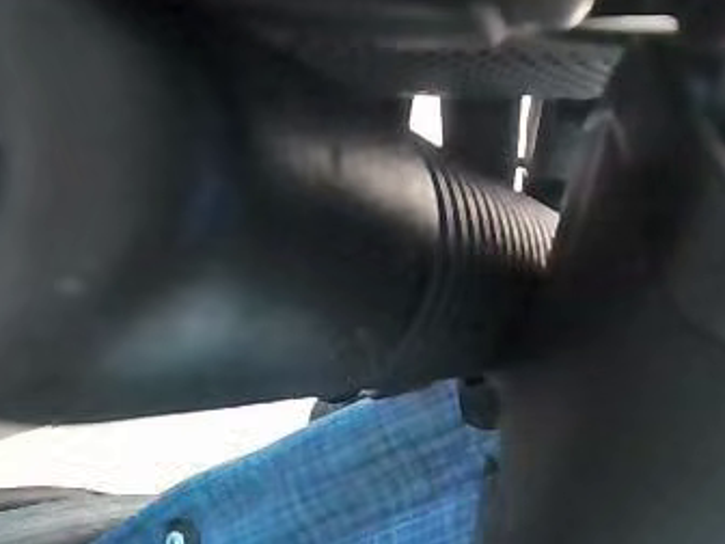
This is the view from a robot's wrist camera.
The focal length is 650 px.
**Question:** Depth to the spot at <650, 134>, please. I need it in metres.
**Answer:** 0.059 m

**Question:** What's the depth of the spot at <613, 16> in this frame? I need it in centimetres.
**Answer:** 7.0 cm

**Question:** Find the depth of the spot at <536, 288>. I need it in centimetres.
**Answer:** 8.1 cm

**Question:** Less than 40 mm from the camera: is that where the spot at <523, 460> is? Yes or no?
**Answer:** no

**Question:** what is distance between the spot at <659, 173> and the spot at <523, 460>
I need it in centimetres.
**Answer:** 4.2 cm

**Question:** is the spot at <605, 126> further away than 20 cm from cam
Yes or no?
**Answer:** no

